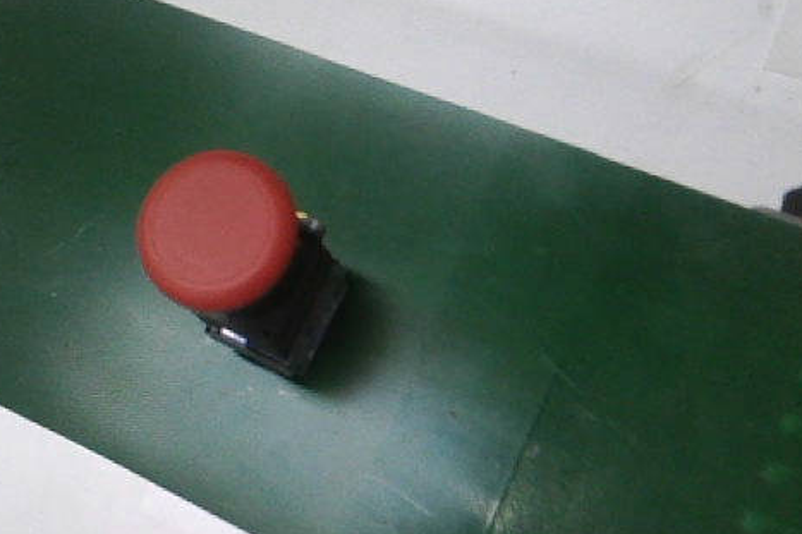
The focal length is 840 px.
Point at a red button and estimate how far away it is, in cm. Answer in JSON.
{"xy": [218, 213], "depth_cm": 18.6}
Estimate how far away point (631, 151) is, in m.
0.323
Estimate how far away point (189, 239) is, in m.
0.186
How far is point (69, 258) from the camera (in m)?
0.276
